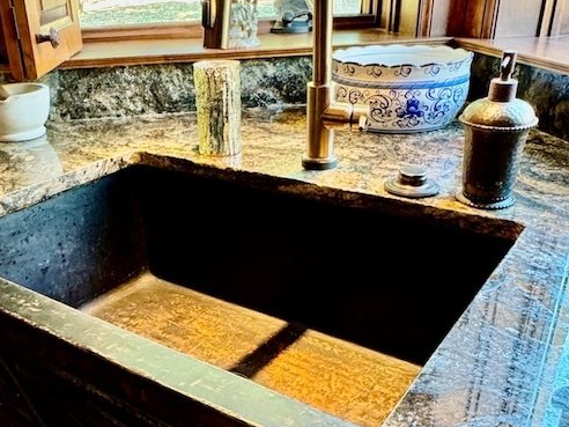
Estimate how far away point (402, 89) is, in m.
1.087
